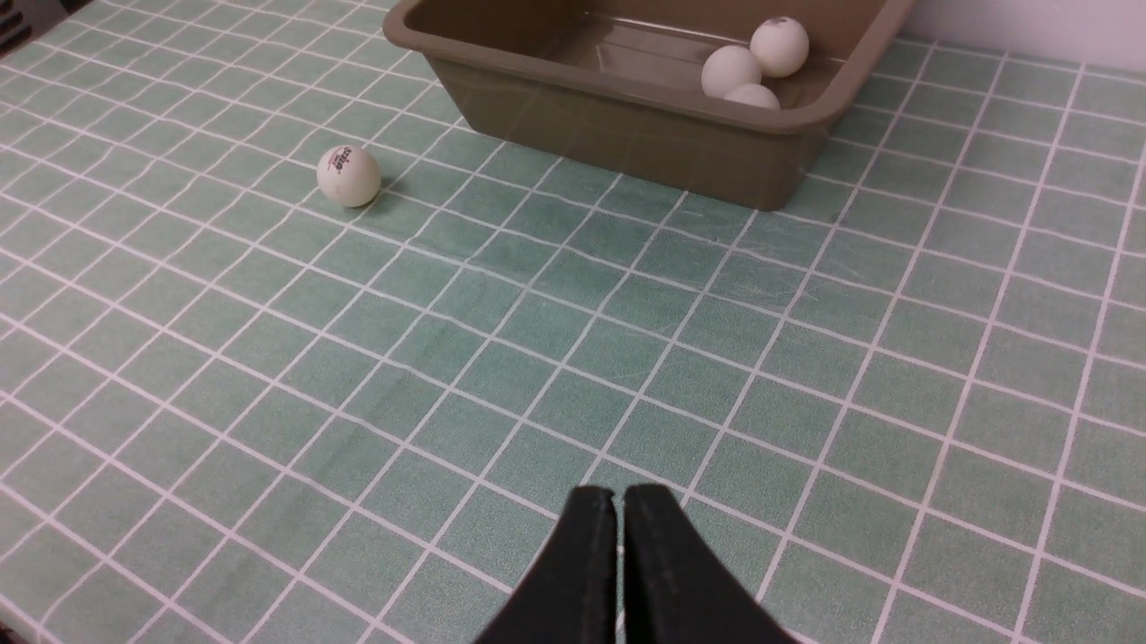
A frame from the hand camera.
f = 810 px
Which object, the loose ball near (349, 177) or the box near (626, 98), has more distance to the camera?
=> loose ball
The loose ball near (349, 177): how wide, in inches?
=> 1.7
